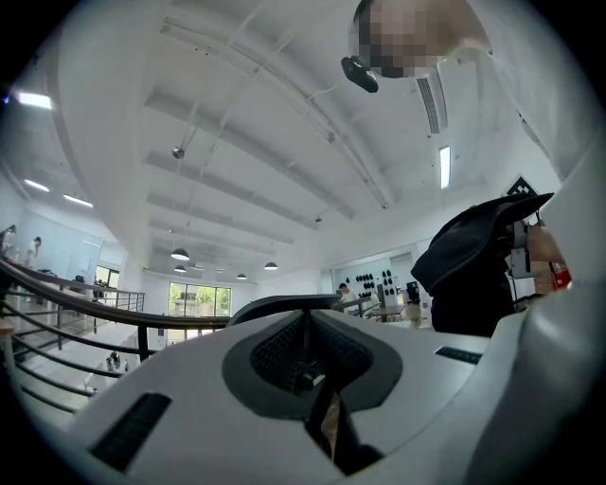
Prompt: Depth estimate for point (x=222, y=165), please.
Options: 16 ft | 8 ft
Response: 8 ft

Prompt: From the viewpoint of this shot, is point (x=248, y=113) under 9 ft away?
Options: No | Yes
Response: Yes

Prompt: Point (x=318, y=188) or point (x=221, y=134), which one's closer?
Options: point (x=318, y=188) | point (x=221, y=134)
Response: point (x=221, y=134)

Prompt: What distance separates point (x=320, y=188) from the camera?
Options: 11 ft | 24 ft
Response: 11 ft

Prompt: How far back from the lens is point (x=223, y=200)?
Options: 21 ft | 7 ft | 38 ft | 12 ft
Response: 12 ft

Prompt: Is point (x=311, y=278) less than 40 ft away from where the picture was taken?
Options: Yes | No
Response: Yes

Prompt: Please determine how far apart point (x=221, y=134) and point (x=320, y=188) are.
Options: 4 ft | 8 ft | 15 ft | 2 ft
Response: 8 ft

